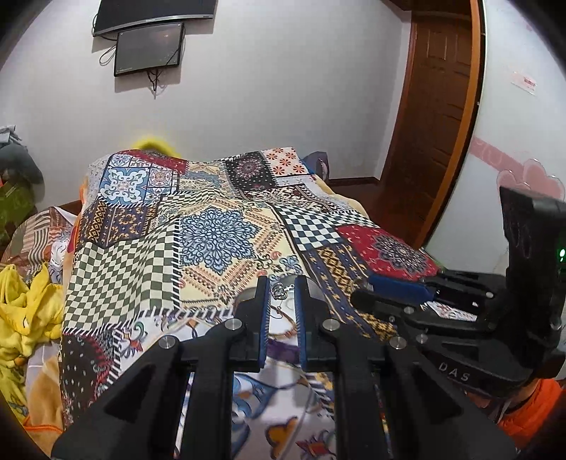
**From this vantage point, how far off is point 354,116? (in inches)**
~63.2 inches

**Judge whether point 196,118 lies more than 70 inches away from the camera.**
no

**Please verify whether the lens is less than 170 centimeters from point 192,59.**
yes

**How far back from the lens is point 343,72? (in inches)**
~51.5 inches

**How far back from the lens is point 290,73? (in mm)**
~1183 millimeters

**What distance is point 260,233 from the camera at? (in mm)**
~333 millimeters

